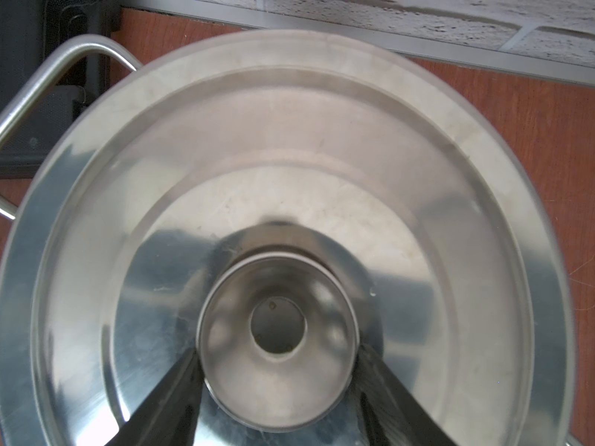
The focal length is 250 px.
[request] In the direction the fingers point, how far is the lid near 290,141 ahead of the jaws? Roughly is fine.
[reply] about 0.04 meters
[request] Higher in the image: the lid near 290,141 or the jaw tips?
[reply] the lid near 290,141
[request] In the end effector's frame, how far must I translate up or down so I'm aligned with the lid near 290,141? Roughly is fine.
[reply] 0.07 meters up
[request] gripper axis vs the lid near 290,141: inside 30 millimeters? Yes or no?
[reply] no
